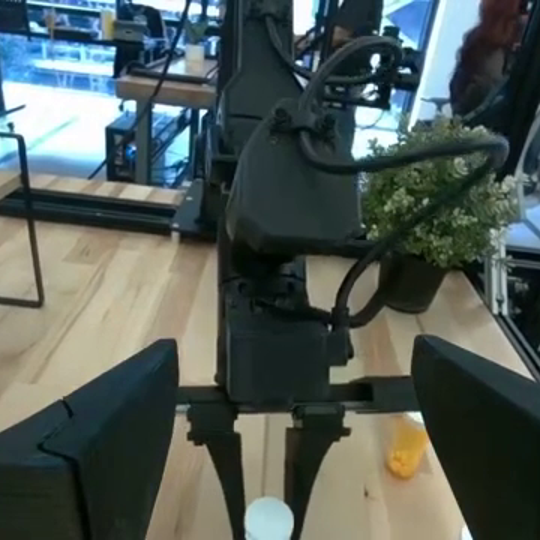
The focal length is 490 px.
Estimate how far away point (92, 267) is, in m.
0.597
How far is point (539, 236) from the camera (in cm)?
317.2
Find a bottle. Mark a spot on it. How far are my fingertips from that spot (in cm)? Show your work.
Where the fingertips would meet: at (296, 359), depth: about 11.0 cm
Bottle: at (267, 512), depth: about 26.6 cm
Forward = object depth - fingertip depth = 26.6 - 11.0 = 15.6 cm
Right of the fingertips: about -0.1 cm
Down from the fingertips: about 11.2 cm
Straight-line distance = sqrt(forward^2 + right^2 + down^2) = sqrt(15.6^2 + (-0.1)^2 + 11.2^2) = 19.2 cm
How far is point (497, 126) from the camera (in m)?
0.609
